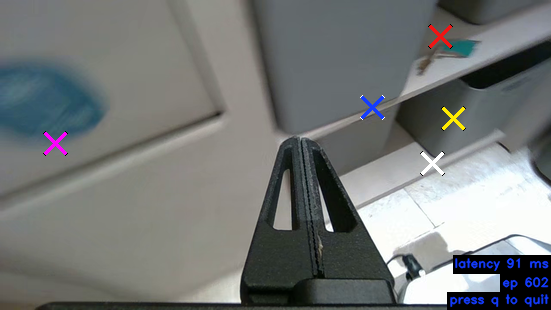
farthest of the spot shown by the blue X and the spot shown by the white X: the spot shown by the white X
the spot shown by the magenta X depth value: 27.4cm
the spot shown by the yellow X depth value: 69.4cm
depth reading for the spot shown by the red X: 57.0cm
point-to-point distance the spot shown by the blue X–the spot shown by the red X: 26.2cm
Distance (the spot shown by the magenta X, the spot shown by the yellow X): 79.0cm
